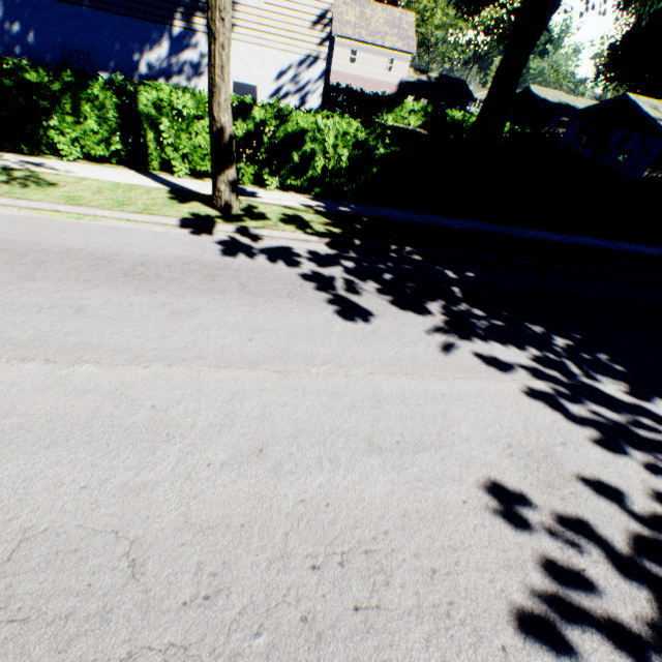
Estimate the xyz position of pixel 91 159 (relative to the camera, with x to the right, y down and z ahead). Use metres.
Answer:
(-6.83, -4.88, 9.45)

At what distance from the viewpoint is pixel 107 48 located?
10.2 meters

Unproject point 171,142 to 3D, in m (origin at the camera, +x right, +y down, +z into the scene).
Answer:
(-4.47, -5.28, 9.27)

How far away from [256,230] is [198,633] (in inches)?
277

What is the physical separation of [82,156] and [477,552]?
1225 centimetres

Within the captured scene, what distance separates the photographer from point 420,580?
284 centimetres

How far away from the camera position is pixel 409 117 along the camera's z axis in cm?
3647

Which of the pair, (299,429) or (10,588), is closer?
(10,588)

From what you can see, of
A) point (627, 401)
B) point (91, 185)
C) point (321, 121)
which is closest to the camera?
point (627, 401)

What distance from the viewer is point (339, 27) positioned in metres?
41.6

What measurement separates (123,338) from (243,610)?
138 inches

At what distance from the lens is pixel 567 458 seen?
13.6ft

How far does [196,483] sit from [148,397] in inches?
48.9

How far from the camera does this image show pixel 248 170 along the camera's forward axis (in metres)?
9.87

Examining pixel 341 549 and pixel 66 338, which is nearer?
pixel 341 549

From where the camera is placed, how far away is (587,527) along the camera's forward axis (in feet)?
11.4

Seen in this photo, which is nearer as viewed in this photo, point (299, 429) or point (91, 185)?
point (299, 429)

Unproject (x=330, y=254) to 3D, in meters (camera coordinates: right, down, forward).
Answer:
(-0.01, -1.75, 7.61)

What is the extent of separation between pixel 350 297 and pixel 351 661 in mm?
4929

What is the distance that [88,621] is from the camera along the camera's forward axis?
7.55 feet

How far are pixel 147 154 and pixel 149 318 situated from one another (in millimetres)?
7159

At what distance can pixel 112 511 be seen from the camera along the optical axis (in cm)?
284

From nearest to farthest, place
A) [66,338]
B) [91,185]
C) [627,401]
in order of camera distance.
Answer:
[66,338], [627,401], [91,185]
